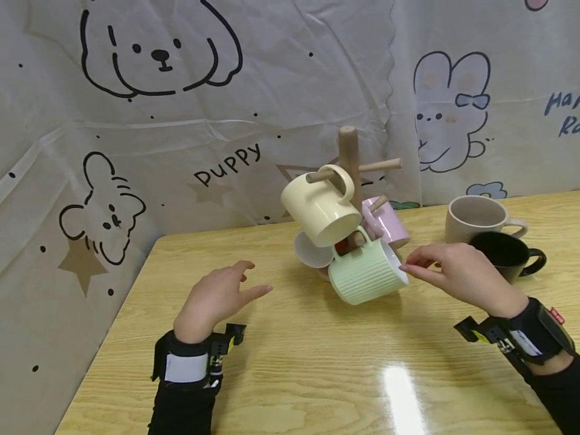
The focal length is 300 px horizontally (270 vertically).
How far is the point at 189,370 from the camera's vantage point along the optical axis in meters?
0.322

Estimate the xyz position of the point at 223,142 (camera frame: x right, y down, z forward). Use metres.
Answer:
(-0.121, -0.152, 0.554)

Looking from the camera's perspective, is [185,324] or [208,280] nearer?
[185,324]

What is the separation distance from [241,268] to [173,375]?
0.500 ft

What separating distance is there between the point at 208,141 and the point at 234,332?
0.364m

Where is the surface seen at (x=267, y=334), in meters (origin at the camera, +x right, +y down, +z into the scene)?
(-0.037, 0.215, 0.498)

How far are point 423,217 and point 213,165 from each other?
46.0 cm

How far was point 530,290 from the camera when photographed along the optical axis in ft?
1.562

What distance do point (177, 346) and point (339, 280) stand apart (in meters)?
0.232

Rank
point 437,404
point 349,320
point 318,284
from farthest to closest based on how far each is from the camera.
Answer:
point 318,284 → point 349,320 → point 437,404

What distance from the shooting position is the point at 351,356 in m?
0.448

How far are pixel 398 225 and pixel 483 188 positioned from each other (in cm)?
27.2

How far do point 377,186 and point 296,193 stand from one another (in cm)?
28.7

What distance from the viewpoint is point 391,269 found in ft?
1.372

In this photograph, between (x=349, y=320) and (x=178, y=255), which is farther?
(x=178, y=255)

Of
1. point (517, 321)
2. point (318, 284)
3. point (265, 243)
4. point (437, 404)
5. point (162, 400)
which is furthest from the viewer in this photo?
point (265, 243)

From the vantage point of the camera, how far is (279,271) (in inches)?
23.72

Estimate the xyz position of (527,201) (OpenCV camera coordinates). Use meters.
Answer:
(0.513, -0.040, 0.621)

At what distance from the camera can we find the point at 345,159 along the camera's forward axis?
1.288 feet

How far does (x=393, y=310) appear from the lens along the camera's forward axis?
496 millimetres

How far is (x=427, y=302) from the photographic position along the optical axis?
483 mm

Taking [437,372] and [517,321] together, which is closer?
[517,321]

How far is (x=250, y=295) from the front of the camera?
38.6 cm
